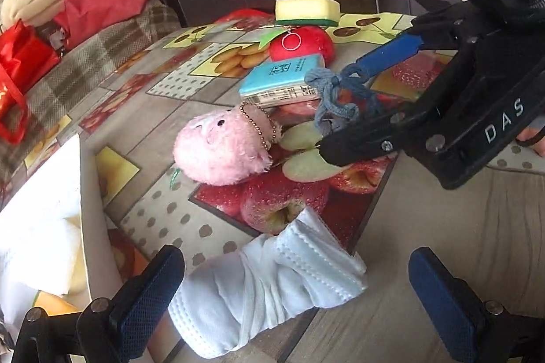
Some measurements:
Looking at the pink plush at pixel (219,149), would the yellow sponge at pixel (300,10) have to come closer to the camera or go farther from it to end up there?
Closer.
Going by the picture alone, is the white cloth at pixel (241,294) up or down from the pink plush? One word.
Down.
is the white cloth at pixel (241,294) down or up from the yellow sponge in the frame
Down.
